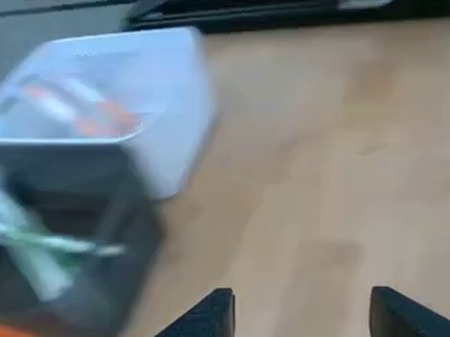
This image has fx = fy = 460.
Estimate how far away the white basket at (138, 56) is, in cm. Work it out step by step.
Actual size: about 20.6 cm
Opposite edges: (17, 66), (210, 123)
Size in the image = sqrt((210 - 17)^2 + (123 - 66)^2) = 201 px
Depth = focal length * actual size / size in the image = 460 * 20.6 / 201 = 47.1 cm
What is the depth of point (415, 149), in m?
0.374
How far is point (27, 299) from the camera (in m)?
0.388
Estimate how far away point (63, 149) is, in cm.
36.7
